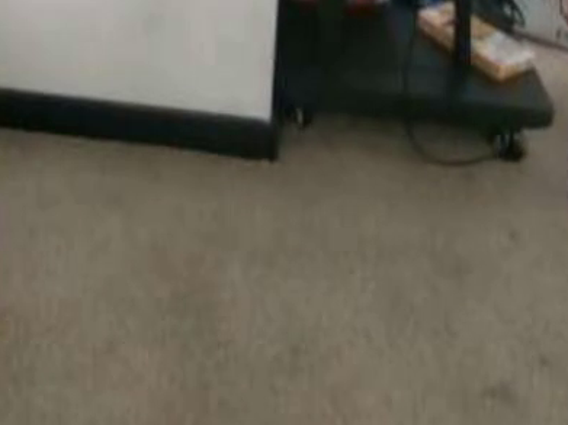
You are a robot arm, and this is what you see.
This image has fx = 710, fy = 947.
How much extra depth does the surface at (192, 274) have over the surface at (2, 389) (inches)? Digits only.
5.7
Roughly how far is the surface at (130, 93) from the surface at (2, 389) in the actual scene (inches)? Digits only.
15.6
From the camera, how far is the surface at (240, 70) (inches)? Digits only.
38.6
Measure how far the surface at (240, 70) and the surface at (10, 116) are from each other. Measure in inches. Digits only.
13.6
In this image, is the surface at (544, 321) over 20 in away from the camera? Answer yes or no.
Yes.
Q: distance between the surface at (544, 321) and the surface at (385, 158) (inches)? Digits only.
11.7
